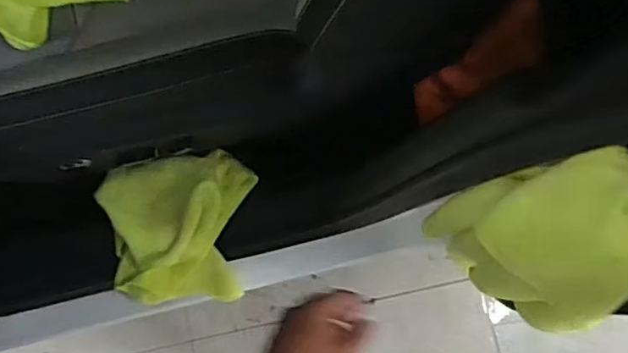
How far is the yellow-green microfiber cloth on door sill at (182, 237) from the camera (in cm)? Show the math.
Endpoints: (97, 189), (253, 189)
Actual size ≈ 20.8 cm
Size in pixels = 253 − 97 = 156 px
Focal length ≈ 600 px
Depth = focal length × actual size / size in pixels = 600 × 20.8 / 156 = 80.0 cm
